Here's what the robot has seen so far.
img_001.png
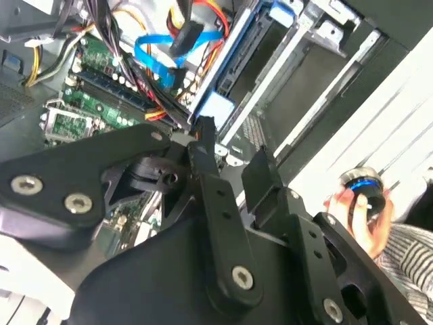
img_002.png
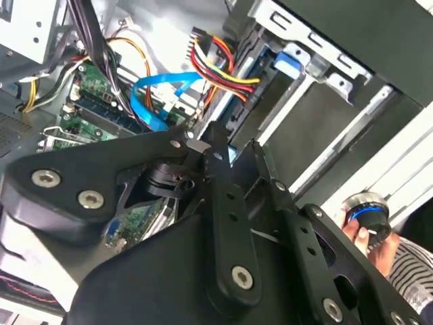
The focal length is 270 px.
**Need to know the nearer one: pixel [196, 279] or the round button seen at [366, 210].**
pixel [196, 279]

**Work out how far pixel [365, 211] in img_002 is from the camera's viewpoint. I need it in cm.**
39.5

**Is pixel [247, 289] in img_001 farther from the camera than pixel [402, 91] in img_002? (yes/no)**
No.

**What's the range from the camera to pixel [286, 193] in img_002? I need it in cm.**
11.8

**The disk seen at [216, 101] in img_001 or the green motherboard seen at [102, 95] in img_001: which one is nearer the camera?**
disk

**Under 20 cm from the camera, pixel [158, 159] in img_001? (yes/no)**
Yes.

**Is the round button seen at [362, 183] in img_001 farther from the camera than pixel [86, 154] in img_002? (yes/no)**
Yes.

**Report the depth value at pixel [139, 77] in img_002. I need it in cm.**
32.5

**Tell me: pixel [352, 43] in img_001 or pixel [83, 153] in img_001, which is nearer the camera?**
pixel [83, 153] in img_001

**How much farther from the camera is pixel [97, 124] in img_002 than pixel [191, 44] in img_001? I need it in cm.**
16.5

